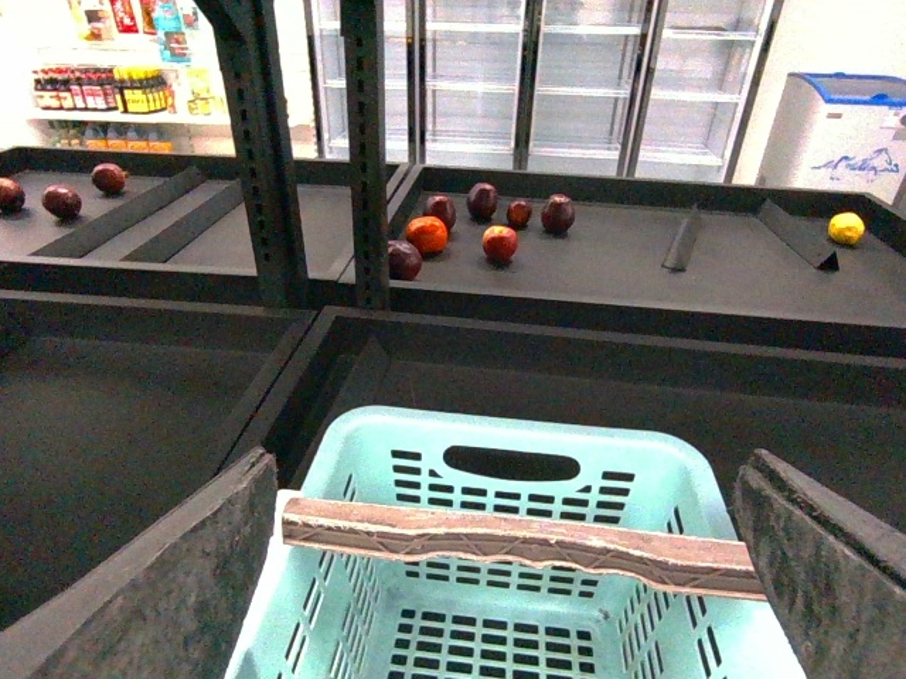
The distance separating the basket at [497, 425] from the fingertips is 35 centimeters.
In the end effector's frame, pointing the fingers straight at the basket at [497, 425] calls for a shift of 3 centimeters to the right and 21 centimeters down.
